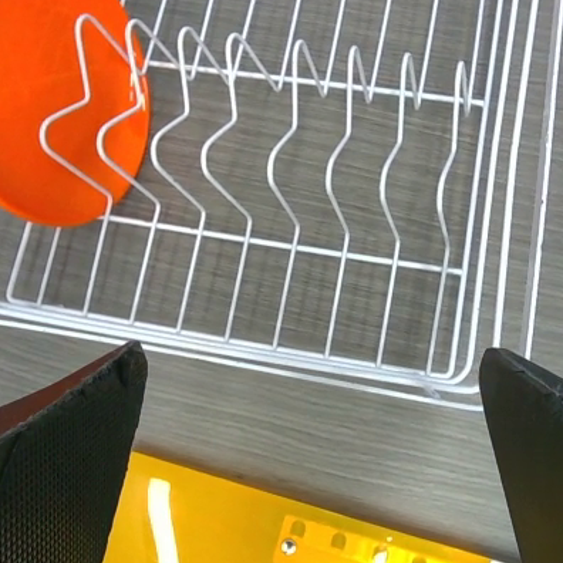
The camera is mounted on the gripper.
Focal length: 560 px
Question: left or right to line up w/ the orange plate located at (3, 7)?
Answer: Left, judging by the image.

Question: How far laterally do the gripper fingers have to travel to be aligned with the dish rack located at (312, 226)?
Answer: Just about 0.3 inches to the left.

Question: What's the forward offset of the dish rack located at (312, 226) from the fingertips along the tool axis?
Answer: Around 7.2 inches to go.

